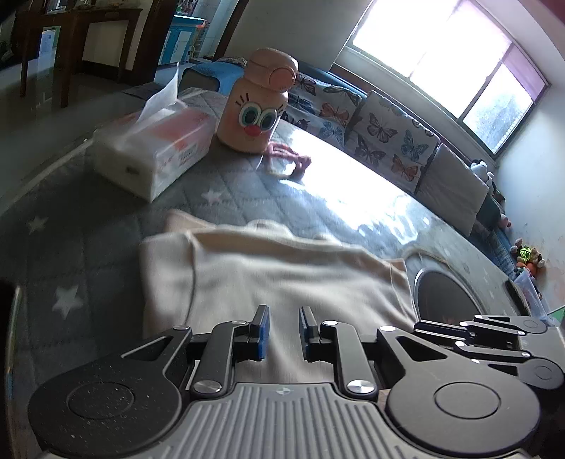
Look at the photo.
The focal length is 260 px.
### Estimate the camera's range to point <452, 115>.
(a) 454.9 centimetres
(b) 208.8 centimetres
(b)

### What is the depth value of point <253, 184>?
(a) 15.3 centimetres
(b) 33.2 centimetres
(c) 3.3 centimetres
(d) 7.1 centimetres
(b)

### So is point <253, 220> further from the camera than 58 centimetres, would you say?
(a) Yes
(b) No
(b)

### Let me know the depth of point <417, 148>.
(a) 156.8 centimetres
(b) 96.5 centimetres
(a)

